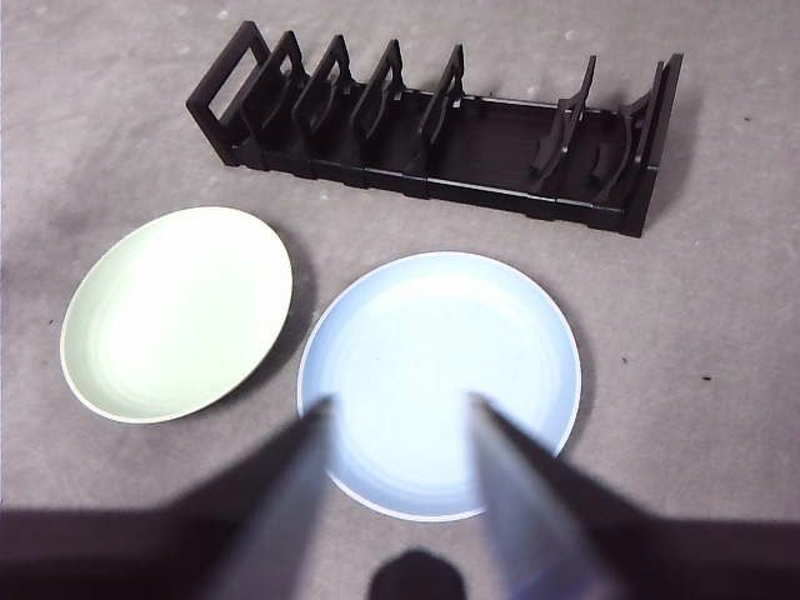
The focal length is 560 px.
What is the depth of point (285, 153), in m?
0.525
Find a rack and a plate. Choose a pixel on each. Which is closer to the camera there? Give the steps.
Rack: pixel (326, 113), depth ≈ 53.8 cm
Plate: pixel (434, 328), depth ≈ 44.0 cm
Comparison: 44.0 < 53.8
Closer: plate
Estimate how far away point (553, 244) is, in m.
0.457
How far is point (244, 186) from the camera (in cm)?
55.1
